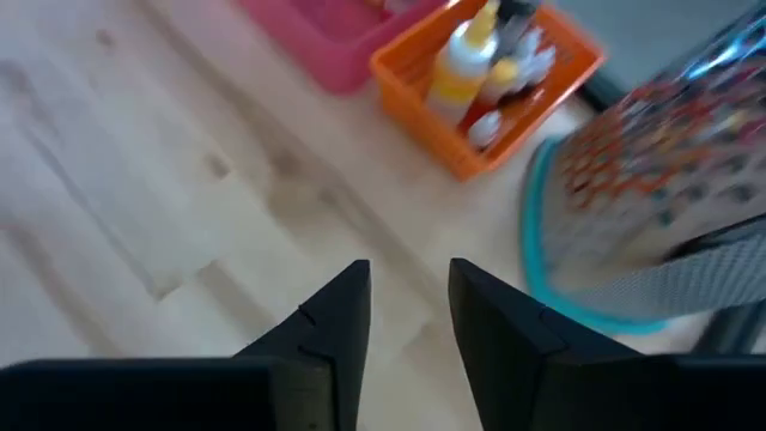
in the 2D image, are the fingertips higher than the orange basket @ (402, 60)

No.

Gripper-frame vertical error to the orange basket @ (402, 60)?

Up: 61 mm.

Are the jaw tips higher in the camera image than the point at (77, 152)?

No.

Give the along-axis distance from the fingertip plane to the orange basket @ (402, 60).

213 mm.

